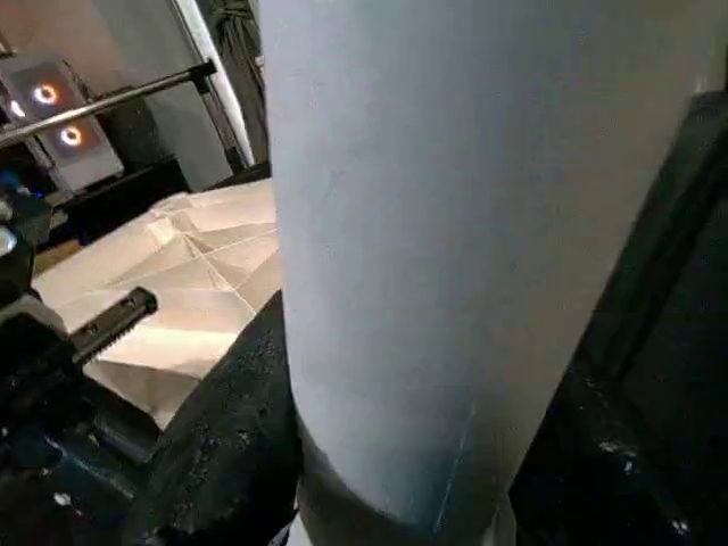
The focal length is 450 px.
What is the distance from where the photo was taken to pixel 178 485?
0.202ft

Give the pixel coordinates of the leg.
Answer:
[455, 228]

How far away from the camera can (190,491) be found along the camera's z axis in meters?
0.061

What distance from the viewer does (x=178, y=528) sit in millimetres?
58

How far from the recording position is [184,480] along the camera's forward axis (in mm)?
62
